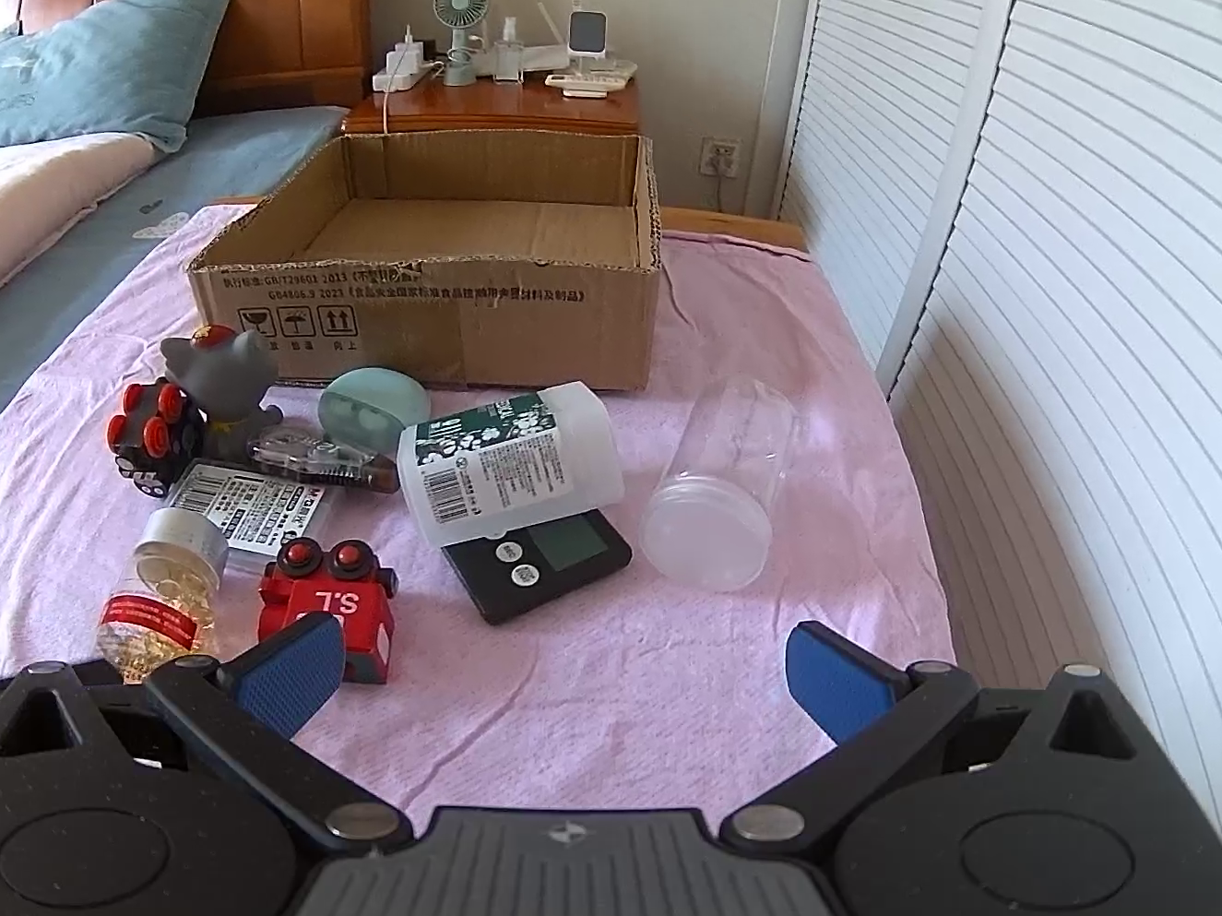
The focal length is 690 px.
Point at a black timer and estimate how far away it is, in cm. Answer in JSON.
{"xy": [516, 573], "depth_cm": 27.0}
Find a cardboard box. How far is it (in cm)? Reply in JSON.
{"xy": [433, 278], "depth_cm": 31.7}
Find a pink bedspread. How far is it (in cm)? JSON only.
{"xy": [638, 690], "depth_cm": 24.5}
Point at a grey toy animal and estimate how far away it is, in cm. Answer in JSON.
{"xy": [223, 369], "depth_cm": 28.7}
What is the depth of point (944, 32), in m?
0.58
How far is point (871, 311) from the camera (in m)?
0.88
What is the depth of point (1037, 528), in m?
0.44
